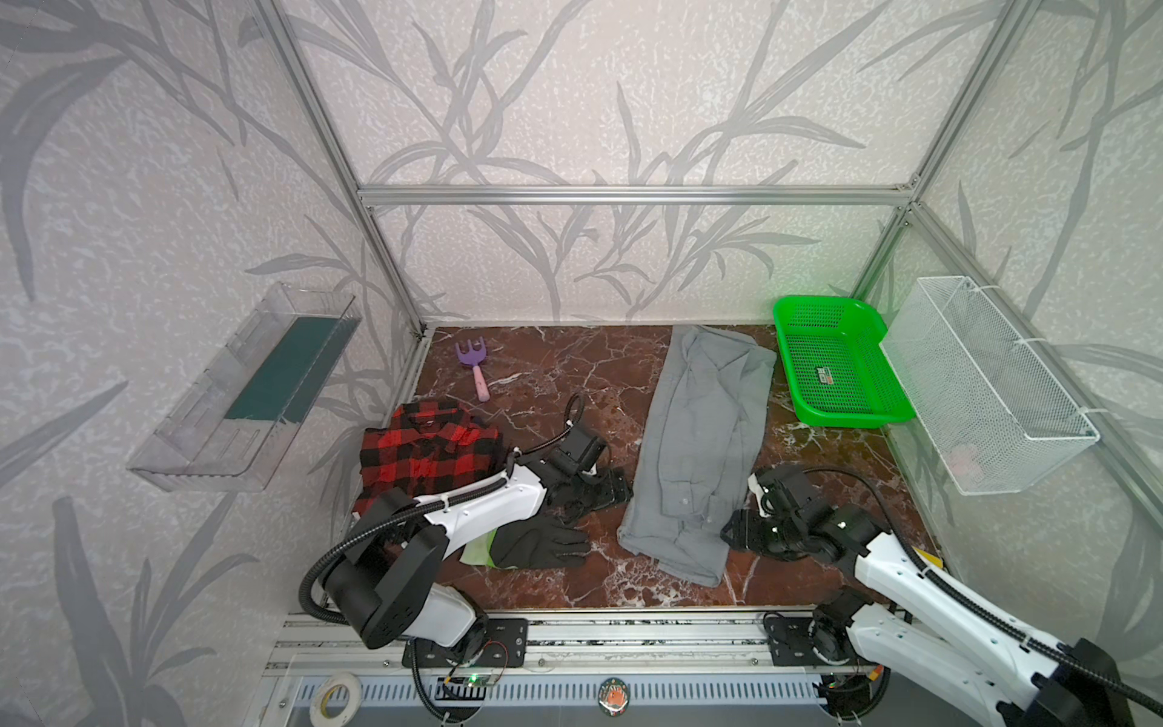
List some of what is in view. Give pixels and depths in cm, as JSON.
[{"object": "purple pink toy rake", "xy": [473, 357], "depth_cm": 117.5}, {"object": "red black plaid shirt", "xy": [441, 440], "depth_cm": 92.7}, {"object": "round red emblem button", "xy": [614, 690], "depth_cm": 71.0}, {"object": "green plastic basket", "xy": [840, 370], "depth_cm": 114.4}, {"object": "white tape roll", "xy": [337, 698], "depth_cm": 71.2}]
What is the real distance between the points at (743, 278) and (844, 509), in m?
0.72
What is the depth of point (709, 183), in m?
0.98
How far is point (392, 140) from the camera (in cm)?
89.7
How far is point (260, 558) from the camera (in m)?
0.73
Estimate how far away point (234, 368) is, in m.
0.68
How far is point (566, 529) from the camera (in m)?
0.88
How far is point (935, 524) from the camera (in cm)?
93.9
